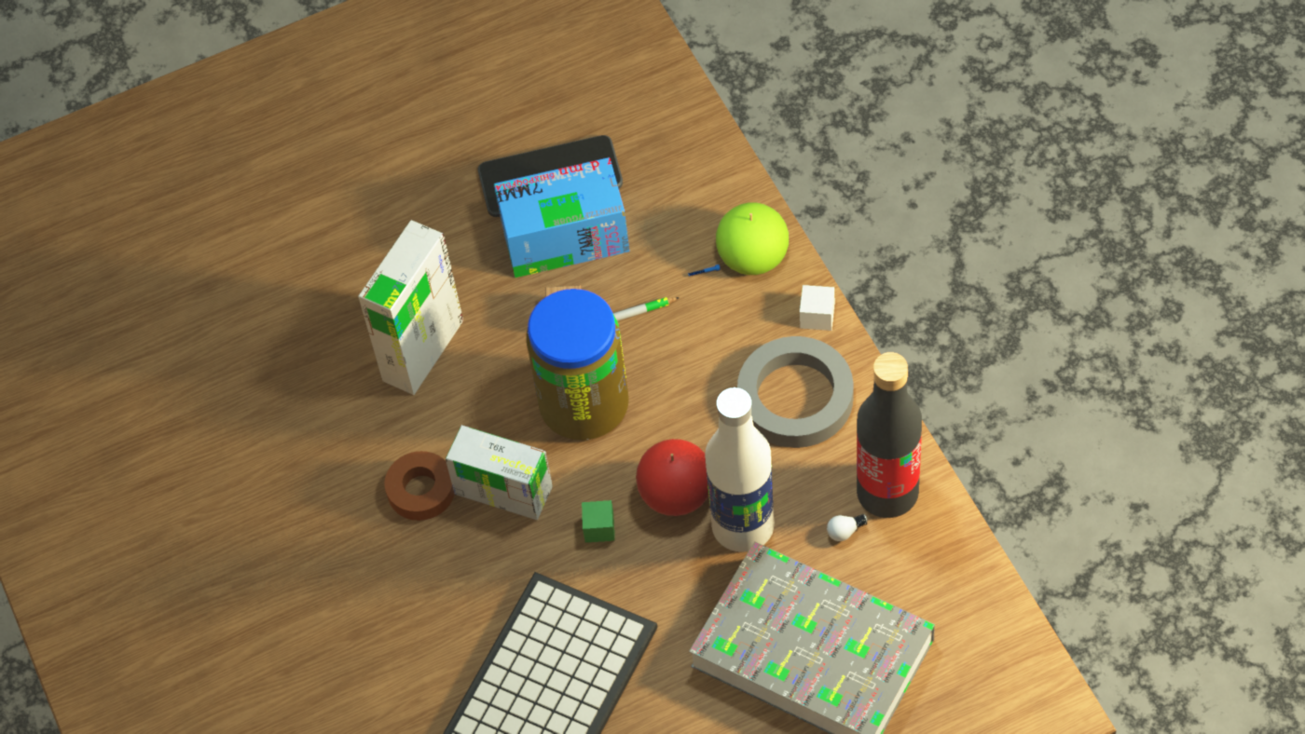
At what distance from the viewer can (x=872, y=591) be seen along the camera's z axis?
2.56 meters

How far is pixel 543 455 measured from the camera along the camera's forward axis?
2578 millimetres

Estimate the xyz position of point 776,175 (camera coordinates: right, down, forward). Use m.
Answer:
(0.173, -0.266, 3.770)

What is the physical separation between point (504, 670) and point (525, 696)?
33 millimetres

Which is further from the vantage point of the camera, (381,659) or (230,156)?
(230,156)

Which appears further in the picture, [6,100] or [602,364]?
[6,100]

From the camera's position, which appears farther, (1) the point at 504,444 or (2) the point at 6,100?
(2) the point at 6,100

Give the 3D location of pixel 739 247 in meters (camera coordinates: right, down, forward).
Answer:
(0.087, -0.119, 2.702)

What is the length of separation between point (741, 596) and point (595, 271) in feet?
1.37

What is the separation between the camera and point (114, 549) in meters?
2.63

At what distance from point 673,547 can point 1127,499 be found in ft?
3.46

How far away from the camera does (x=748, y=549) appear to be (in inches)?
101.79

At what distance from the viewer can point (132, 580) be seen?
2.62m

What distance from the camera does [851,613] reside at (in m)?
2.51

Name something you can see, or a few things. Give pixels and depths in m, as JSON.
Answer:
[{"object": "pen", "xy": [644, 307], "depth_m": 2.730}, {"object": "bulb", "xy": [844, 526], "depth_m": 2.572}]

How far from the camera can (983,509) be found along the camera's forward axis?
3.48 meters

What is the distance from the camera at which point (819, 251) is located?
370.1 centimetres

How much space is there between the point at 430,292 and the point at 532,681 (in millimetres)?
397
